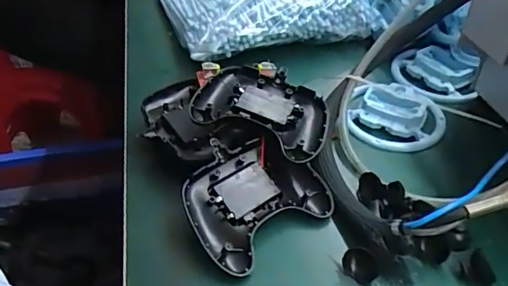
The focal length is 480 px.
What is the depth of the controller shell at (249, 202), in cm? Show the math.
Edges: (201, 245), (311, 166)
Real span ≈ 11.7 cm
Span in the image = √((311 − 201)² + (245 − 166)²) = 135 px
Depth = focal length × real span / span in the image = 480 × 11.7 / 135 = 41.6 cm
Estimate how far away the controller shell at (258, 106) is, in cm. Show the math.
Edges: (198, 89), (325, 139)
Real span ≈ 13.1 cm
Span in the image = √((325 − 198)² + (139 − 89)²) = 136 px
Depth = focal length × real span / span in the image = 480 × 13.1 / 136 = 46.2 cm
